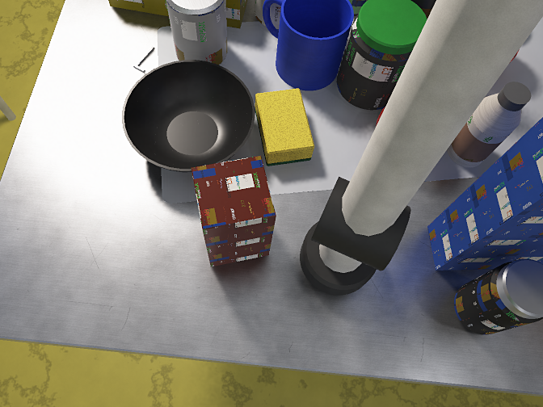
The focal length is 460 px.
(1) The jar @ (x=378, y=51) farther than the box @ (x=234, y=209) by (inches)? Reply in plain English.
Solution: The depth of the jar @ (x=378, y=51) minus the depth of the box @ (x=234, y=209) comes out to 4.3 inches.
(2) Need depth of the bottle @ (x=490, y=125) from the camera. In inches, please. Reply in plain English.
Solution: Seen from the camera, the bottle @ (x=490, y=125) lies at a depth of 21.0 inches.
(3) Tell me the distance from the viewpoint to point (x=281, y=190). In inches, please. Reply in plain English.
Solution: Point (x=281, y=190) appears at a camera distance of 23.0 inches.
(4) Estimate depth: the bowl @ (x=187, y=115). In inches, please. Reply in plain English.
Solution: Relative to the camera, the bowl @ (x=187, y=115) sits at a depth of 24.2 inches.
(5) With point (x=338, y=263) as zero, what's the depth of point (x=212, y=42) (inches)? Reply in plain English.
Solution: Behind point (x=338, y=263), at a greater camera distance, sits point (x=212, y=42), by 4.7 inches.
